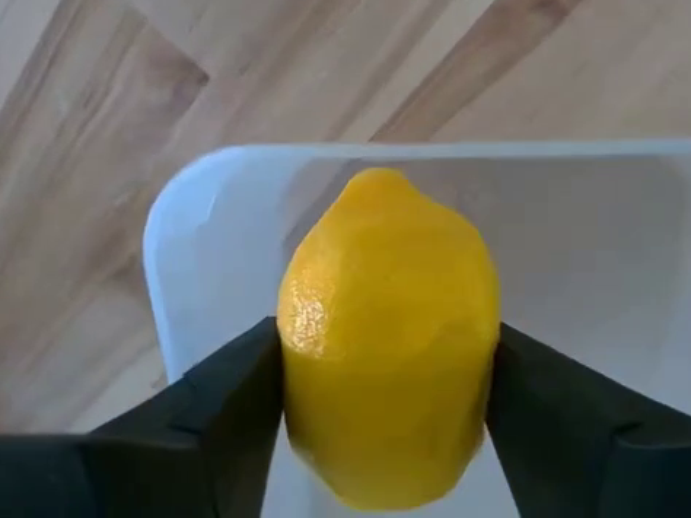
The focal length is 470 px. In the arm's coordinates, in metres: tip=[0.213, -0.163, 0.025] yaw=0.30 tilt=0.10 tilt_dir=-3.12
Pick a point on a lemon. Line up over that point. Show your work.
Lemon: at (385, 339)
Where the gripper would land: (384, 341)
Error right in the picture ≈ 0.000 m
Error up in the picture ≈ 0.014 m
Picture right, in the arm's axes = (cos(yaw), sin(yaw)) = (cos(0.30), sin(0.30)) = (0.955, 0.296)
Picture up, in the arm's axes = (-sin(yaw), cos(yaw)) = (-0.296, 0.955)
Move = error right · picture right + error up · picture up = 0.000 · (0.955, 0.296) + 0.014 · (-0.296, 0.955) = (-0.004, 0.013) m
New position = tip + move = (0.213, -0.163) + (-0.004, 0.013) = (0.209, -0.150) m
Length of the move = √((-0.004)² + 0.013²) = 0.014 m
Lined up to begin with (within 0.02 m)? 0.014 < 0.02, so yes
